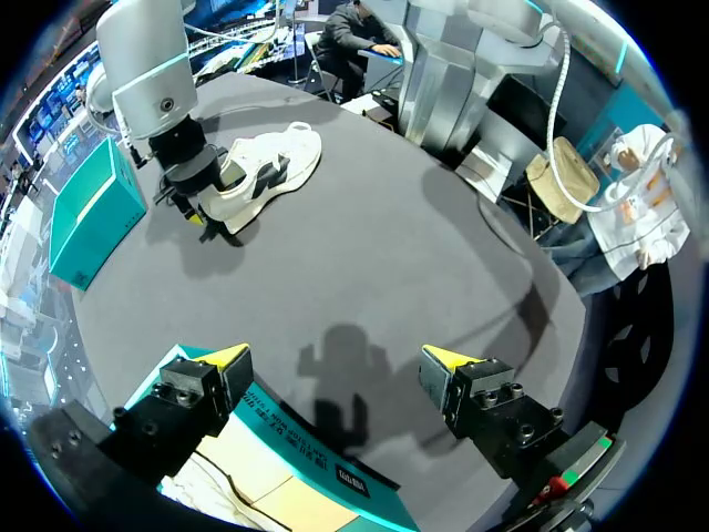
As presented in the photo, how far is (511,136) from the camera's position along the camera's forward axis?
0.814 m

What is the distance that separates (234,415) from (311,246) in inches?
11.59

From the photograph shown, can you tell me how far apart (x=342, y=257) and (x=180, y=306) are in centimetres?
31.2

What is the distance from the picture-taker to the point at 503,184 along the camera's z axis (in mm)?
841

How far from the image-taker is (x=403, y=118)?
0.816 metres

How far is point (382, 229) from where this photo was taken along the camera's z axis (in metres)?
0.427

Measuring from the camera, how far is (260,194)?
39.3 centimetres

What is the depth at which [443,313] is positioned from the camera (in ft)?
1.228

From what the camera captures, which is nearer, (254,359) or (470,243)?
(254,359)

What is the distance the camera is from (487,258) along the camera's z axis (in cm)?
42.2

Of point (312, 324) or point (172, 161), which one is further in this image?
point (312, 324)

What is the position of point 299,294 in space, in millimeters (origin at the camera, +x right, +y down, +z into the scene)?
(-76, 46, 370)

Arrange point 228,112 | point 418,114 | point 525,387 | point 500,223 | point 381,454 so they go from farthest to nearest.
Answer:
point 418,114 > point 228,112 > point 500,223 > point 525,387 > point 381,454

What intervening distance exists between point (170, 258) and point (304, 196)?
30.4 cm

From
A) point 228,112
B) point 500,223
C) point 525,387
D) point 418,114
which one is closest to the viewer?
point 525,387

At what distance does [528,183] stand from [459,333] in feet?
5.228

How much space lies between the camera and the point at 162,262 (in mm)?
366

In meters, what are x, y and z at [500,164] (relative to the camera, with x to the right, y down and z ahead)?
(0.751, -0.495, 0.894)

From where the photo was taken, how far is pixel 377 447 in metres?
0.282

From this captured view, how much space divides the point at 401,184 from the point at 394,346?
0.329m

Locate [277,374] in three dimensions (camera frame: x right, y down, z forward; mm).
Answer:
(-106, 165, 318)

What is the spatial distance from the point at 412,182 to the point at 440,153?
530 mm

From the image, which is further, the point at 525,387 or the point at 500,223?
the point at 500,223
